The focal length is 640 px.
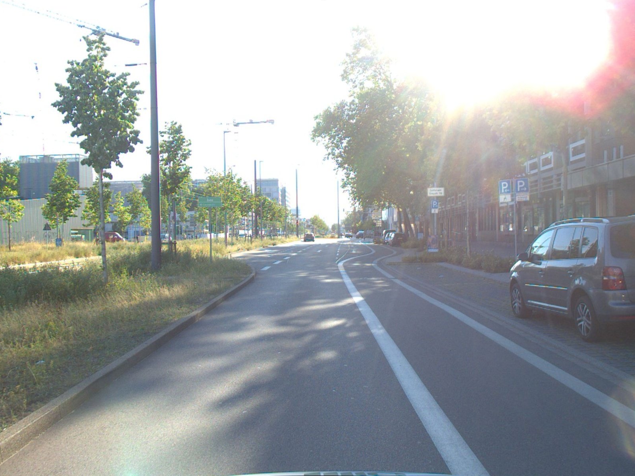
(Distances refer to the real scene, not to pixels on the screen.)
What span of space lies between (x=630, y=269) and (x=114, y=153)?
11390 millimetres

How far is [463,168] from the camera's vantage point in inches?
1126

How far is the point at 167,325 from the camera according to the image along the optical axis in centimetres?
1011

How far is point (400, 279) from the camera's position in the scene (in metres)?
22.4

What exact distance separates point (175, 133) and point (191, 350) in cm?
1925

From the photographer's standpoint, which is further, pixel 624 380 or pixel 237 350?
pixel 237 350

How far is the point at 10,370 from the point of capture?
22.2 ft

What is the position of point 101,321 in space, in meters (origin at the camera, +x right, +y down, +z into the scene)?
(-3.51, 1.30, 10.43)

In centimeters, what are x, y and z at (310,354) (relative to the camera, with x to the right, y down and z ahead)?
(-8, 142, 826)

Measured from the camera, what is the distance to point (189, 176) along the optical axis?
1055 inches

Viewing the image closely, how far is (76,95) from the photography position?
14.9m

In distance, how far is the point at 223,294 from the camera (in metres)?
15.1

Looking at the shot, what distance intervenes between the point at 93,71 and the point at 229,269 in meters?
11.8

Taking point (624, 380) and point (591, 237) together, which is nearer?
point (624, 380)

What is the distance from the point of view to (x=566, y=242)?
995 cm

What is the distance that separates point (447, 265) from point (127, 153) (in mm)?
16534

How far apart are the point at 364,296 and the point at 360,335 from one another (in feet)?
21.1

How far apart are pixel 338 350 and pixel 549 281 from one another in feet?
13.0

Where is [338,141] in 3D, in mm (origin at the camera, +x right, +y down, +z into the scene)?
(1598, -7127, 49261)

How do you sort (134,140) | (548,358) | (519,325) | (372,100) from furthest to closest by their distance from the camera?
(372,100) → (134,140) → (519,325) → (548,358)

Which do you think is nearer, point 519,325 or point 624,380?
point 624,380

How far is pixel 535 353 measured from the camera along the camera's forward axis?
832 centimetres

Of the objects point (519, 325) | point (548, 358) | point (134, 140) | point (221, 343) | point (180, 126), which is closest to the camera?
point (548, 358)
